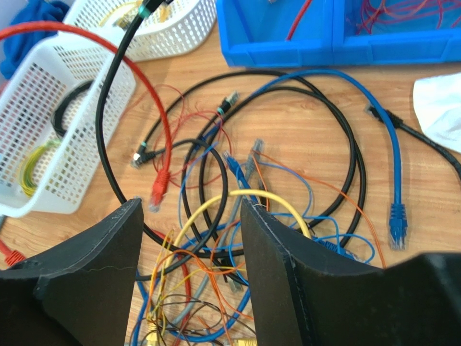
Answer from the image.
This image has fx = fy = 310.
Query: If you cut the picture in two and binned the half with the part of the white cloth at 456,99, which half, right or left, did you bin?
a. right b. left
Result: a
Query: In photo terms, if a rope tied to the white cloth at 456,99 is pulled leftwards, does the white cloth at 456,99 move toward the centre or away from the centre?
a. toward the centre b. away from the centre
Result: a
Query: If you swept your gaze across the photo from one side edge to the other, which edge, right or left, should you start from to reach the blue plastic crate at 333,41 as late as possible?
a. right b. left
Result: b
